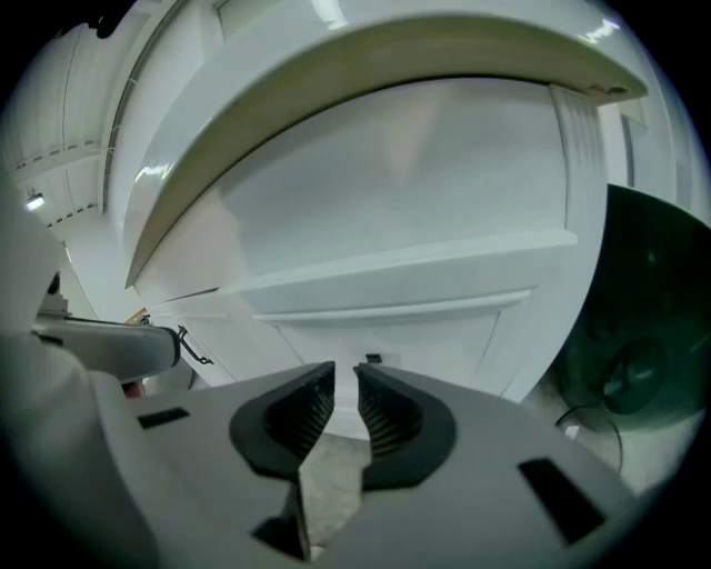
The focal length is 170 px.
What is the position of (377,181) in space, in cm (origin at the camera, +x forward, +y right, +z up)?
(7.7, 1.3, 5.2)

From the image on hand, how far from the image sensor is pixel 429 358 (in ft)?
0.432

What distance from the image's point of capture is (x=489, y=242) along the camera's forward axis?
7.4 centimetres

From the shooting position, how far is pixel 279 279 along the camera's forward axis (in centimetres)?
12.0

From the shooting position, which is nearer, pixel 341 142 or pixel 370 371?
pixel 341 142

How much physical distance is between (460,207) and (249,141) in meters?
0.124

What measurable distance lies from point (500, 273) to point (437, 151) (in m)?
0.073

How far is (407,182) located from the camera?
0.243ft

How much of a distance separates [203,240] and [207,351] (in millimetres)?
319

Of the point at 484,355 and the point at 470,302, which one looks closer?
the point at 470,302

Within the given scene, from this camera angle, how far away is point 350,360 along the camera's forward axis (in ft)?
0.521

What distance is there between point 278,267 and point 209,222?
7.9cm

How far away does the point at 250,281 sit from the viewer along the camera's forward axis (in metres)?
0.134

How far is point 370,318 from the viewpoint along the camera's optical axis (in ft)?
0.376

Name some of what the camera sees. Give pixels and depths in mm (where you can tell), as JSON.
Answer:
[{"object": "small dark handle", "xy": [372, 359]}, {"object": "white vanity cabinet", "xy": [399, 221], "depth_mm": 85}]

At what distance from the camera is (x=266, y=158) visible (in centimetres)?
8.1

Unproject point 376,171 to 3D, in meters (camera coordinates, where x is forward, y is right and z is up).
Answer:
(0.075, 0.012, 0.057)

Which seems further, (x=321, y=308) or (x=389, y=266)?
(x=321, y=308)
